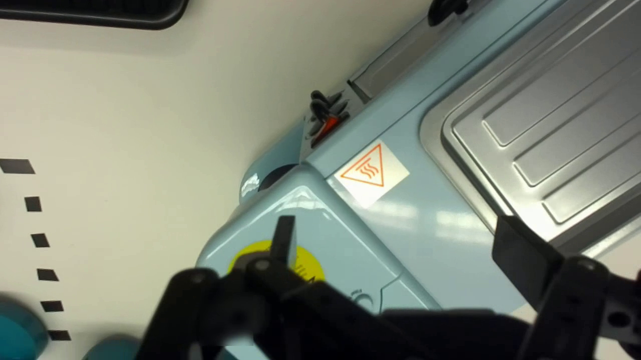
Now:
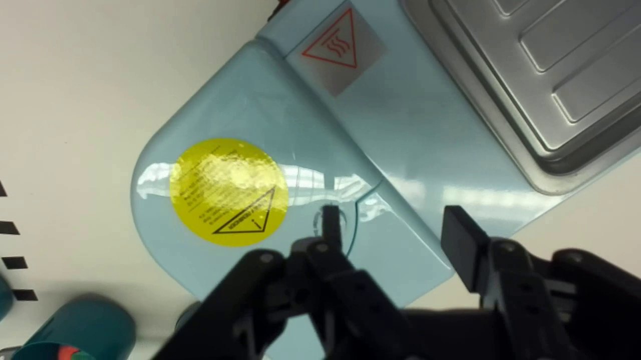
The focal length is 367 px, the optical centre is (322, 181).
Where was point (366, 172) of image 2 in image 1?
[391, 265]
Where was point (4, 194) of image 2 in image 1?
[47, 245]
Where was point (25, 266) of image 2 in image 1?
[61, 309]
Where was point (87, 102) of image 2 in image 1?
[128, 166]
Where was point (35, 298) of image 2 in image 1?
[69, 338]
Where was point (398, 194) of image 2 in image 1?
[417, 282]
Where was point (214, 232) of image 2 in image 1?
hidden
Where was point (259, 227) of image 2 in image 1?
hidden
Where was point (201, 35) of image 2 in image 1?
[232, 110]
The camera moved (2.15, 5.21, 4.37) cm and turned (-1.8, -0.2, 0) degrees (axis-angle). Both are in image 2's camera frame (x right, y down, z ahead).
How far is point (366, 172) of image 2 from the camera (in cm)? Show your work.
Same point in image 1: (391, 265)
Lens distortion: small
With the camera's turn undone = (391, 265) rotated by (1.8, 0.2, 0) degrees = (392, 253)
Disparity in y = 253 - 172 = 81 px
Pixels from centre = 253 - 181 = 72 px
Depth = (focal length * move down - pixels from centre * move ahead) / disparity = (367 * 5.21 - 72 * 4.37) / 81 = (1912.07 - 314.64) / 81 = 1597.43 / 81 = 19.7 cm
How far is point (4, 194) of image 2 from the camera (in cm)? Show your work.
Same point in image 1: (47, 245)
Lens distortion: small
With the camera's turn undone = (47, 245) rotated by (1.8, 0.2, 0) degrees = (50, 233)
Disparity in x = 50 - 4 = 46 px
Pixels from centre = 50 - 322 = -272 px
Depth = (focal length * move right - pixels from centre * move ahead) / disparity = (367 * 2.15 - (-272) * 4.37) / 46 = (789.05 - (-1188.64)) / 46 = 1977.69 / 46 = 43.0 cm
